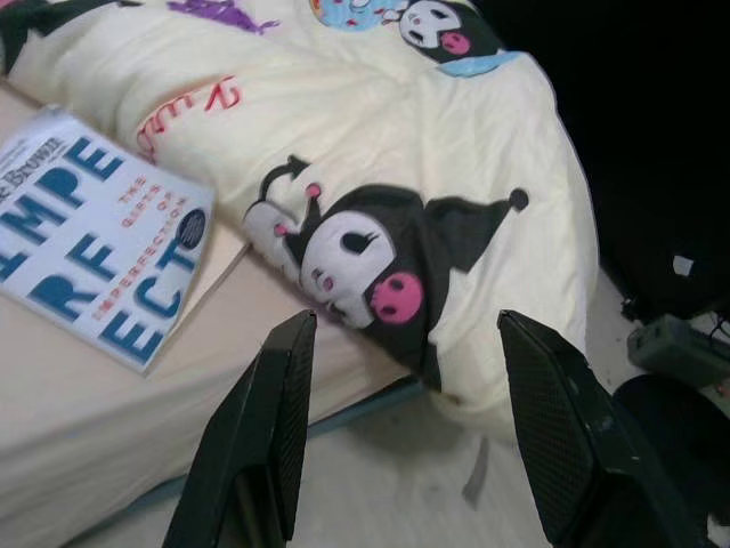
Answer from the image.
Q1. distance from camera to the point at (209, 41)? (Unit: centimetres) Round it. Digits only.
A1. 39

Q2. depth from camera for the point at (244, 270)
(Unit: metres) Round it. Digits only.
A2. 0.40

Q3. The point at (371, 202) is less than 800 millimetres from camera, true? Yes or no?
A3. yes

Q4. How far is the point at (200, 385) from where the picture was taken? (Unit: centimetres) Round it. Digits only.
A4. 35

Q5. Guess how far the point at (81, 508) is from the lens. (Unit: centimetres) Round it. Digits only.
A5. 40

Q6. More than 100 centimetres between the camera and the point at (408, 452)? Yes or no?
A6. no

